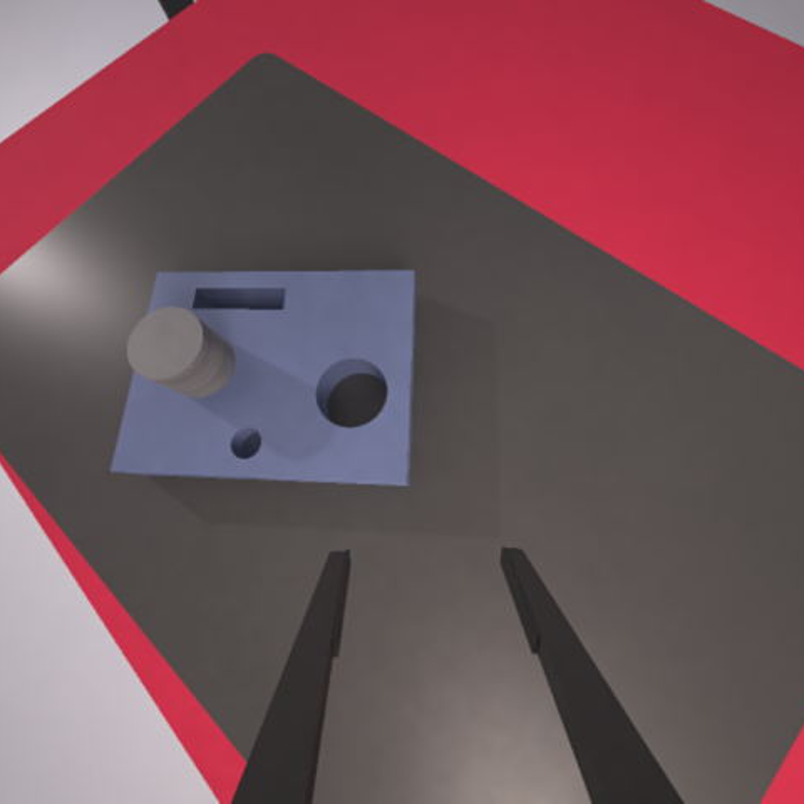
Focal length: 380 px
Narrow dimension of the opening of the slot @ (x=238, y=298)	0.018 m
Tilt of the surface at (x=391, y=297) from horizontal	0 deg
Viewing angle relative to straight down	15 deg
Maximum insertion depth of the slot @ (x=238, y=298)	0.027 m
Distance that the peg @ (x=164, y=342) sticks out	0.041 m
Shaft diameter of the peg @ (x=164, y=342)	0.049 m
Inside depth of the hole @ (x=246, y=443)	0.017 m
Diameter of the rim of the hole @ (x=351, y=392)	0.050 m
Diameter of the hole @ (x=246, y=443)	0.022 m
